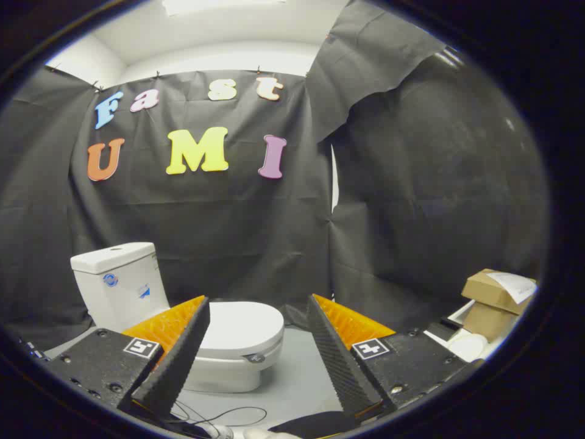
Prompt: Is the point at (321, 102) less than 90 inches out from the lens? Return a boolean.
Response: True

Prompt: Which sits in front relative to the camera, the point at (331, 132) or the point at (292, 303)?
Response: point at (331, 132)

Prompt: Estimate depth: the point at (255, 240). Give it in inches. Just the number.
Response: 47.0

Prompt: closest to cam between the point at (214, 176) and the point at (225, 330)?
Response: point at (225, 330)

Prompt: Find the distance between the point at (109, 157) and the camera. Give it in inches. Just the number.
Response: 30.6

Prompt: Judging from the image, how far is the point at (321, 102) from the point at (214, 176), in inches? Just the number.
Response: 33.5

